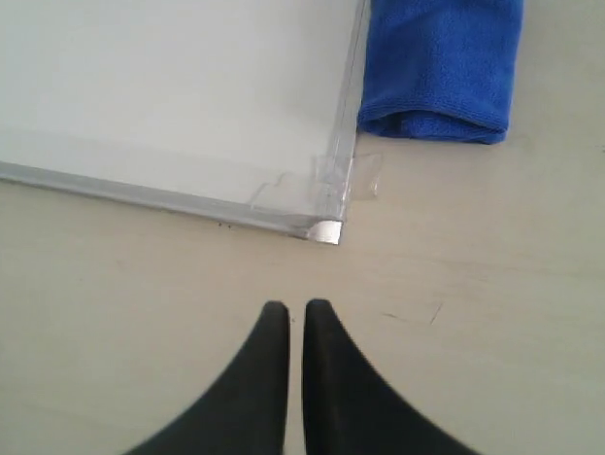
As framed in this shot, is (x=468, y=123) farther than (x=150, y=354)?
No

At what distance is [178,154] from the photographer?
32.7 centimetres

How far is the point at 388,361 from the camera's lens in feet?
0.934

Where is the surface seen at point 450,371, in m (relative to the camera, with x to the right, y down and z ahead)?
(0.083, 0.081, 0.276)

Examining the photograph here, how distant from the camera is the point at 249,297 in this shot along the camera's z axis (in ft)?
1.016

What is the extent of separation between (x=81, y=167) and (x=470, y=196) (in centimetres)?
26.6

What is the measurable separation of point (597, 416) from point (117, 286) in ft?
0.977

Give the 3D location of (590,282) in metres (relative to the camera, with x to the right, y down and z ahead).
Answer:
(0.155, 0.029, 0.262)

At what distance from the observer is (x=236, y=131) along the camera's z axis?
0.318 m

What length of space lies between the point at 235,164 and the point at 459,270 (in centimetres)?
15.5

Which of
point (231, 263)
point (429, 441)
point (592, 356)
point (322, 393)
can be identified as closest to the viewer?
point (429, 441)

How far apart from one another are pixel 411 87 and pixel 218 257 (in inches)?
6.33

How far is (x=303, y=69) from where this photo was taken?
12.14 inches

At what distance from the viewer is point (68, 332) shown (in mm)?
339

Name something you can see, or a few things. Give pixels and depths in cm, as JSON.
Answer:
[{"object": "cloth", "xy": [442, 61], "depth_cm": 25.0}]

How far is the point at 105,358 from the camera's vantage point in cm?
33.1

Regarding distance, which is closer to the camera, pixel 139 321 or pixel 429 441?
pixel 429 441

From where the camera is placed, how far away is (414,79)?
0.827 feet
